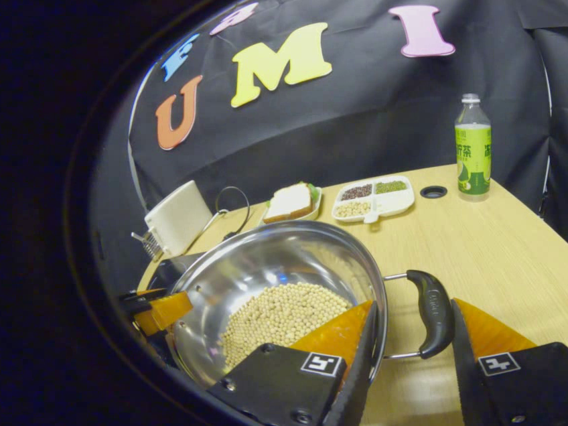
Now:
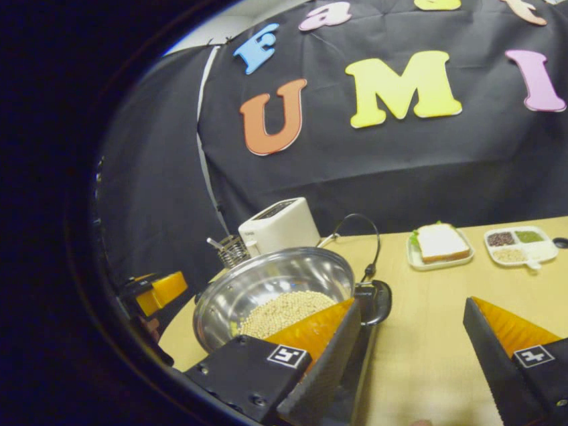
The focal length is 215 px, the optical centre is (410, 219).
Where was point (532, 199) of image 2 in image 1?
[418, 151]
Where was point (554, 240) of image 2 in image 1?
[425, 189]
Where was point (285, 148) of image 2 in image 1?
[184, 139]
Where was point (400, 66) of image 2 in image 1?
[278, 44]
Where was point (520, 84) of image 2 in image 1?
[400, 35]
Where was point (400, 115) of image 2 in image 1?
[272, 87]
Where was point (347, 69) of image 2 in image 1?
[234, 58]
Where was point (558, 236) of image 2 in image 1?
[433, 184]
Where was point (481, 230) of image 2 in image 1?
[343, 186]
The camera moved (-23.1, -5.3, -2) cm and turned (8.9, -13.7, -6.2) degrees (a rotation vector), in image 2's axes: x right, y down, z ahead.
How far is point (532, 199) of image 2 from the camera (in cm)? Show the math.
In image 1: (418, 151)
Lens distortion: too large to triangulate
Depth ~ 68.3 cm
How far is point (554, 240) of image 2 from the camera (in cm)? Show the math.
In image 1: (425, 189)
Lens distortion: too large to triangulate
Depth ~ 46.4 cm
